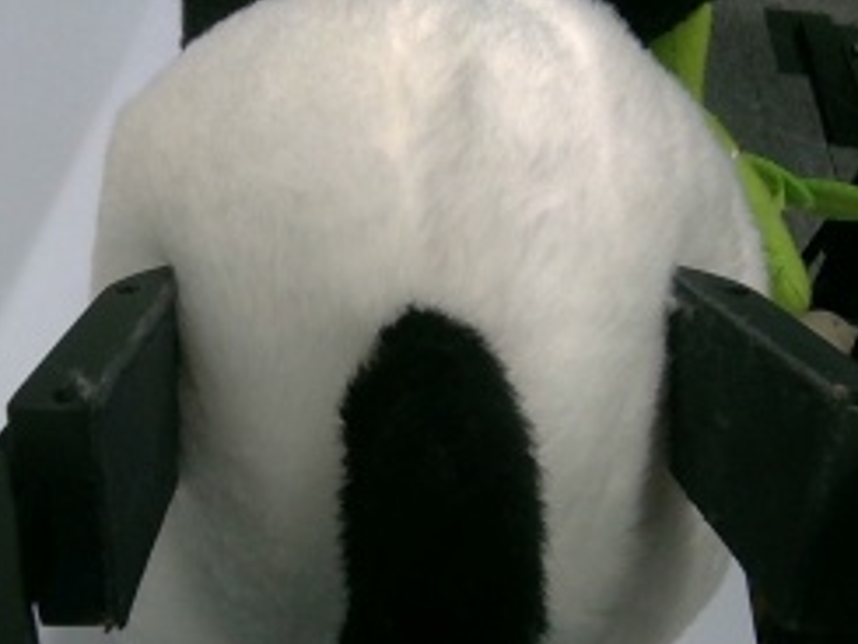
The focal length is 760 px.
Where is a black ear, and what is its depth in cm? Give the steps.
Pixel: (443, 512)
Opposite edges: (341, 497), (537, 497)
Size in the image = 537 - 341 = 196 px
Actual size ≈ 1.9 cm
Distance = focal length × actual size / size in the image = 760 × 1.9 / 196 = 7.4 cm
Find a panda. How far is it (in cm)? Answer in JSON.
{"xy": [421, 183], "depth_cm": 7.7}
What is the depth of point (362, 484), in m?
0.076
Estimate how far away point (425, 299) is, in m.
0.076
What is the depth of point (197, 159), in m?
0.087
